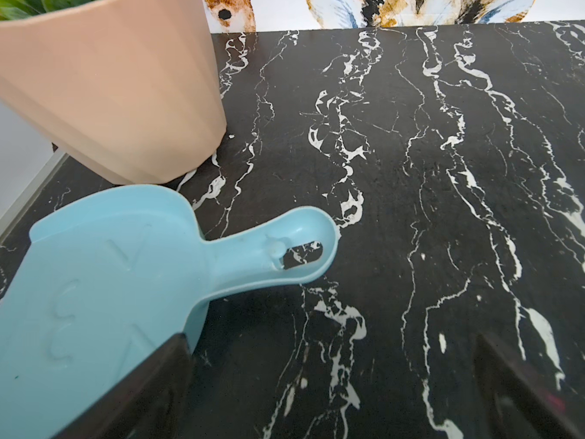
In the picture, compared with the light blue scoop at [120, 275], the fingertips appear lower.
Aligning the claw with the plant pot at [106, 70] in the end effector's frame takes 4.7 in to the left and 2.7 in up.
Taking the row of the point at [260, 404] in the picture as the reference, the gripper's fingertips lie above it.
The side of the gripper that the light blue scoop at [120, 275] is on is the left.
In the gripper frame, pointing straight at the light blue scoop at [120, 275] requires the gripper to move down.
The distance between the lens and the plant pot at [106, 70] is 5.9 in.
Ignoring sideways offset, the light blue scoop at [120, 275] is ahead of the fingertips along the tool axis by 2.5 in.
